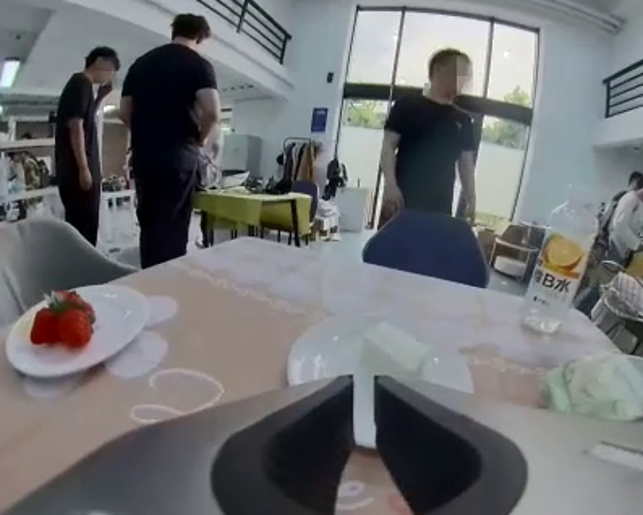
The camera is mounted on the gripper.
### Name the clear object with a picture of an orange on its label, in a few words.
A plastic drink bottle

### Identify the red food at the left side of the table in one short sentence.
They are strawberries.

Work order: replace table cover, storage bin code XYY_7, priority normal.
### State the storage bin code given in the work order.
XYY_7

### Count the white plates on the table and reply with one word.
Two

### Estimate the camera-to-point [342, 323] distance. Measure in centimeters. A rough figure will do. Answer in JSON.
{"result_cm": 25}

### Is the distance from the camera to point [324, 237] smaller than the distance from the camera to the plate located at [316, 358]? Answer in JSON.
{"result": false}

